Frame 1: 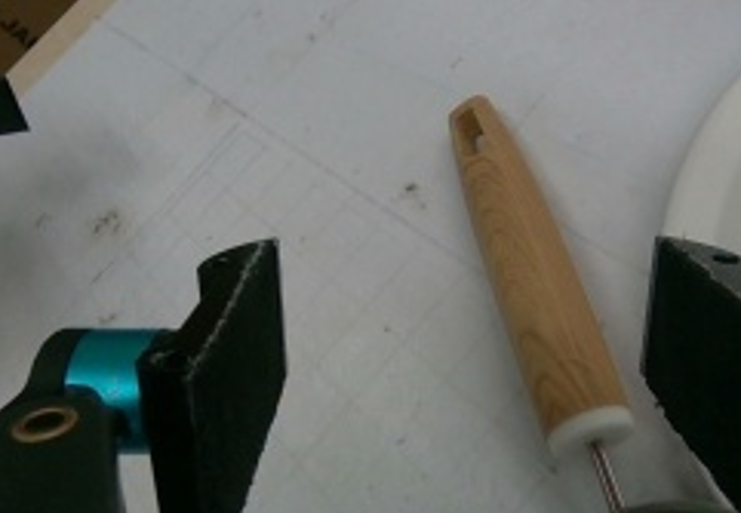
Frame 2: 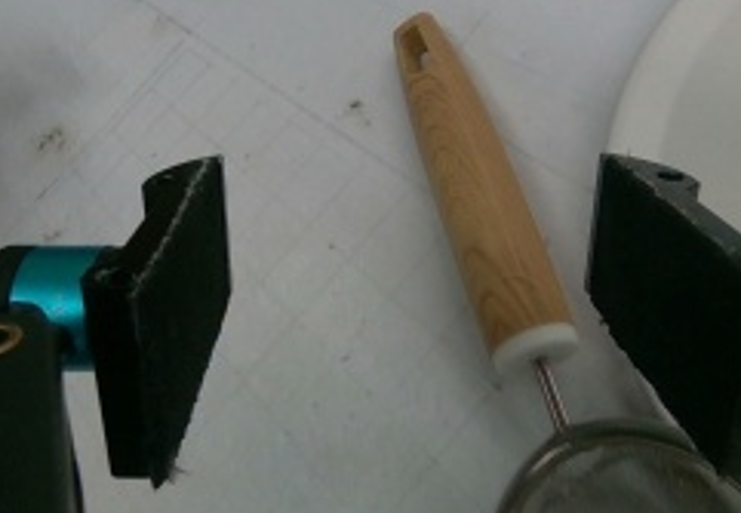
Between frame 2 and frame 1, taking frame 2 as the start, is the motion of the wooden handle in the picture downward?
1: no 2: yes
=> 2
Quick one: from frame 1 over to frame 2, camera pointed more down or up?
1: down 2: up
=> 1
